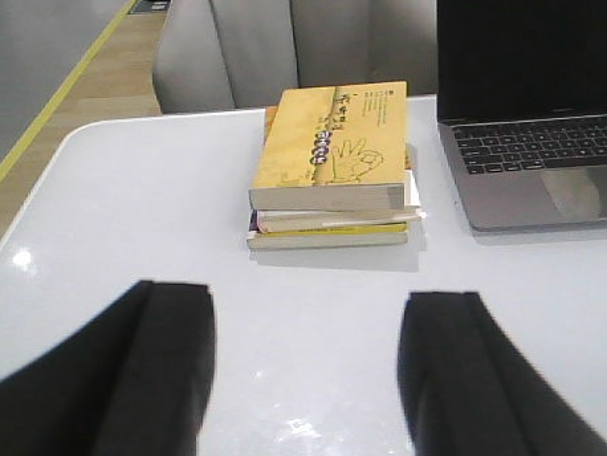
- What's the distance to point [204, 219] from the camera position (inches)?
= 27
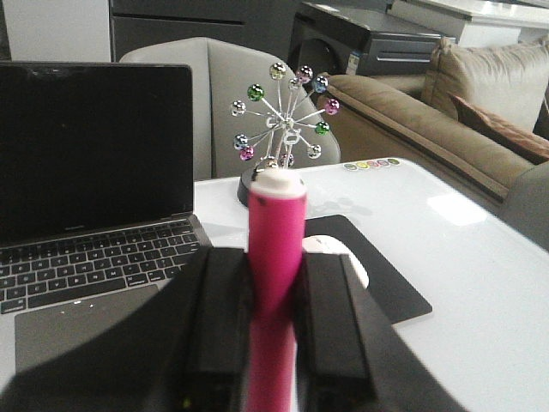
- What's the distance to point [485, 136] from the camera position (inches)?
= 50
